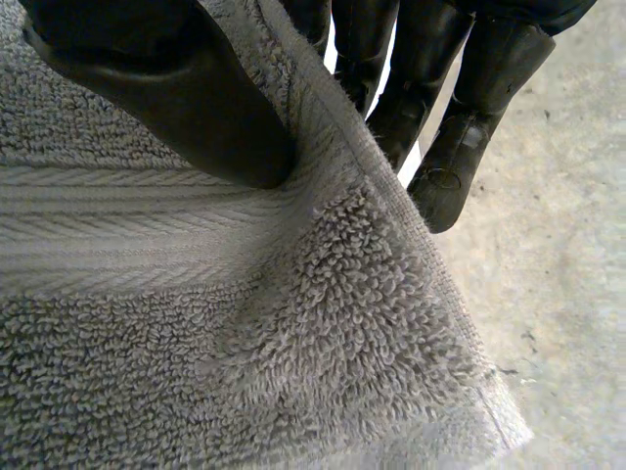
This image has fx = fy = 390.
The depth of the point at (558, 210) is 0.473 m.
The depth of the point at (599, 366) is 0.447 m.
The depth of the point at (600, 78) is 0.451 m.
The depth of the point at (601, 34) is 0.452 m.
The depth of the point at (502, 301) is 0.508 m.
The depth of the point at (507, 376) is 0.502 m.
